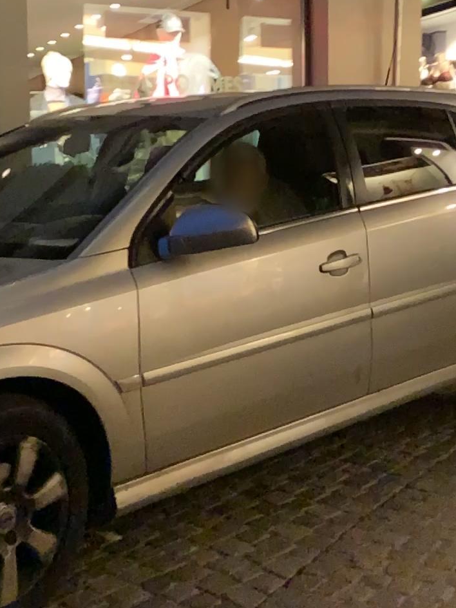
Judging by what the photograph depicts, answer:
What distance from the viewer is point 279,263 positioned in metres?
3.34

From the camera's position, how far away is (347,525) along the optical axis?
11.0 ft

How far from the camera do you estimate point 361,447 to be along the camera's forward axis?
411cm

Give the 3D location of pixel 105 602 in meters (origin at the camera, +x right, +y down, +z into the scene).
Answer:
(-0.33, 0.80, 2.85)

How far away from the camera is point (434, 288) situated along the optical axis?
3.96 metres

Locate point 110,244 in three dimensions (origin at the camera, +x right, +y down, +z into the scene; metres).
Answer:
(-0.34, -0.17, 2.97)

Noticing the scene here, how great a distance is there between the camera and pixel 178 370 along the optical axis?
10.1 ft

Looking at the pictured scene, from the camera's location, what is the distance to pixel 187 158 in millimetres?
3209

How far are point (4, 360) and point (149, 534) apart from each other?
0.93 m

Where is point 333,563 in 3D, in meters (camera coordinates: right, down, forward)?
(0.31, 0.76, 3.08)

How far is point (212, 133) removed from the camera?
3314mm

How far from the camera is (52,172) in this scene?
347 centimetres

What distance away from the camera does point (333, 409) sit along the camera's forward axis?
3.66 metres
